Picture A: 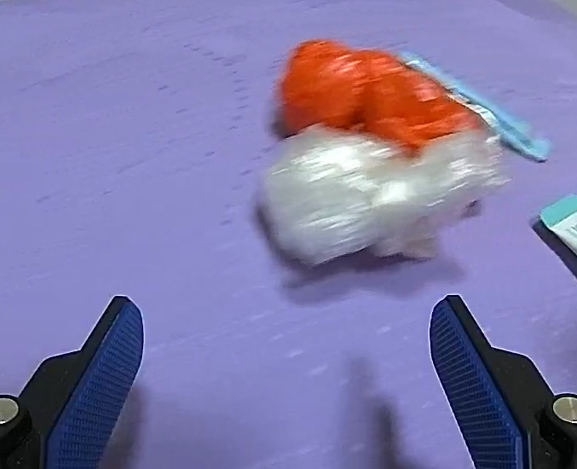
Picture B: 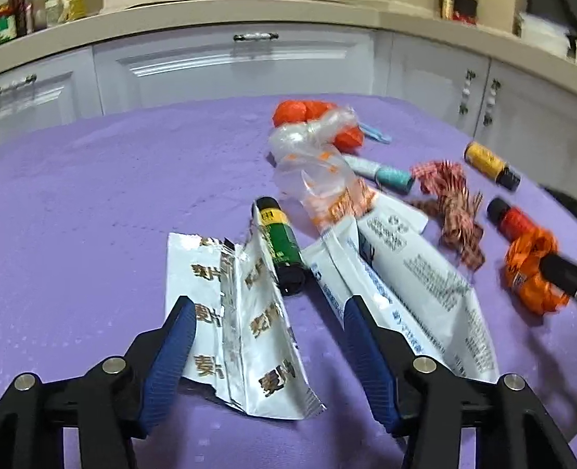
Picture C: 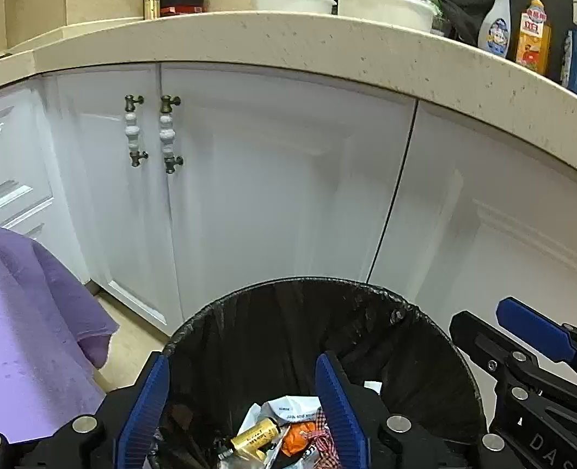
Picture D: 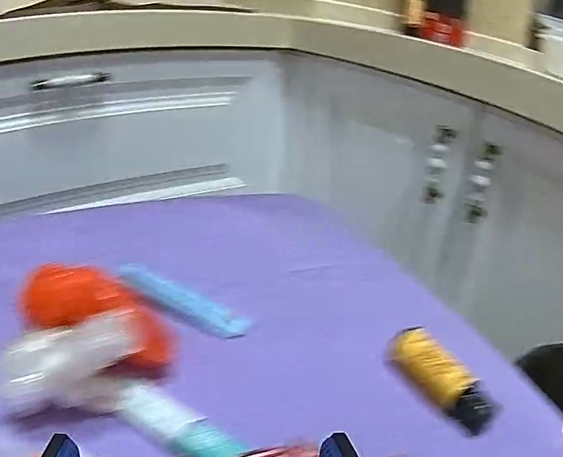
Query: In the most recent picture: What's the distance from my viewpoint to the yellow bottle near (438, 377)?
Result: 258 millimeters
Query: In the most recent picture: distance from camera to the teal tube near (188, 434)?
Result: 207 millimeters
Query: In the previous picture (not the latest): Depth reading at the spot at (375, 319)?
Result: 326 millimeters
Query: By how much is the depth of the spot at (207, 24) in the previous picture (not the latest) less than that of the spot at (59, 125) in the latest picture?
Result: 382 millimeters
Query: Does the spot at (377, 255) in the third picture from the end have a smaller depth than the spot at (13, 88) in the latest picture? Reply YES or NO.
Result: YES
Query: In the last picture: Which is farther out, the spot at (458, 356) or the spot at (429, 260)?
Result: the spot at (429, 260)
